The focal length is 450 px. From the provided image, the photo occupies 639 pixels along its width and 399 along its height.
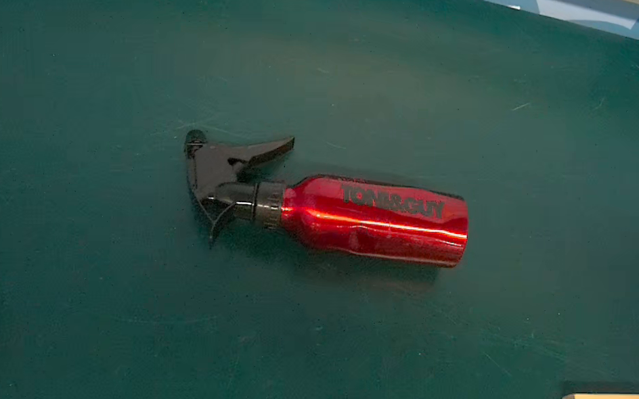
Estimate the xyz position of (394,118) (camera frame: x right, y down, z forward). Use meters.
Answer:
(0.063, -0.062, 0.368)

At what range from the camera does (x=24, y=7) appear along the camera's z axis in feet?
1.192

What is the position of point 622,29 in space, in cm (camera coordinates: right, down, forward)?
(34.3, -17.9, 46.8)

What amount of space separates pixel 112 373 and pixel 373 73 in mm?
272

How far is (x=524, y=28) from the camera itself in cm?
44.8

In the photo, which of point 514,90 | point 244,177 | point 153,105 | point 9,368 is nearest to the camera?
point 9,368

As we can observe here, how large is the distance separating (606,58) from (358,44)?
279 mm

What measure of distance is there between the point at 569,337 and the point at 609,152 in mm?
181

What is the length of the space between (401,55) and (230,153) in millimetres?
186

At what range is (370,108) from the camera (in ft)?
1.208

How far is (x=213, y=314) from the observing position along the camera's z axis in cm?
28.0

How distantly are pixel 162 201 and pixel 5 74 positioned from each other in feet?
0.449

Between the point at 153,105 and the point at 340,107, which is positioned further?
the point at 340,107

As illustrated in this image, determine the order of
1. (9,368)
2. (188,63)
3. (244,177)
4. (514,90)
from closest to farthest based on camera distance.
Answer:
(9,368) → (244,177) → (188,63) → (514,90)

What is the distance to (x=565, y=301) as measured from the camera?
314 mm

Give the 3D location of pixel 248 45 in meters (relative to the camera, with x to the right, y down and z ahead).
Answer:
(-0.055, -0.116, 0.379)

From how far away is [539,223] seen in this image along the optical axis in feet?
1.120

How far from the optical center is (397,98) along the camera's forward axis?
37.8cm

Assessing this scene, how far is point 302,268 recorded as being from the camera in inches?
11.74

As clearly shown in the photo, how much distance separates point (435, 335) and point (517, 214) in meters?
0.120

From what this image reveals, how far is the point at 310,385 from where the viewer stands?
0.268 meters

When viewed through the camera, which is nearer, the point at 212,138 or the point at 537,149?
the point at 212,138
